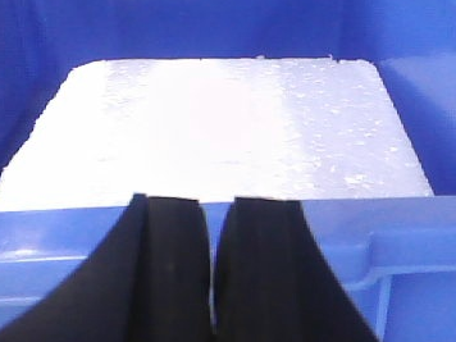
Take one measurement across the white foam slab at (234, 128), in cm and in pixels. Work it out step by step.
Real size ≈ 24.9 cm
Edge pixels: (30, 136), (401, 123)
Size in pixels = √((401 - 30)² + (136 - 123)²) = 371 px
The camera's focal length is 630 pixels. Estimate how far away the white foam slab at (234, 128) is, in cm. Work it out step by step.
Distance = focal length · real size / size in pixels = 630 · 24.9 / 371 = 42.3 cm
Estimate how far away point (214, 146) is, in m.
0.391
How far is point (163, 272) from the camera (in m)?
0.096
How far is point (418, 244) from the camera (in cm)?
17.4
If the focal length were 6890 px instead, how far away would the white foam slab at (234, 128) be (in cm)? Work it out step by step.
Distance = focal length · real size / size in pixels = 6890 · 24.9 / 371 = 462.4 cm
